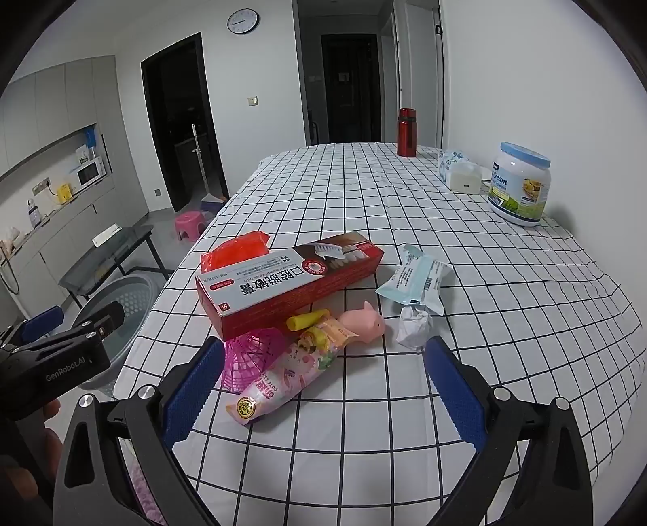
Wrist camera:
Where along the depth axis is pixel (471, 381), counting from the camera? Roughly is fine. 3 in
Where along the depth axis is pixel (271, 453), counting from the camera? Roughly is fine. 6 in
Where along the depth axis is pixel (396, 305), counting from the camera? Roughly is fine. 11 in
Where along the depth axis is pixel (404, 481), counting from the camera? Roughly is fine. 5 in
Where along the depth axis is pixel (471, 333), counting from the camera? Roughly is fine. 9 in
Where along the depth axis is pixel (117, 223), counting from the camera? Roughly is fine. 80 in
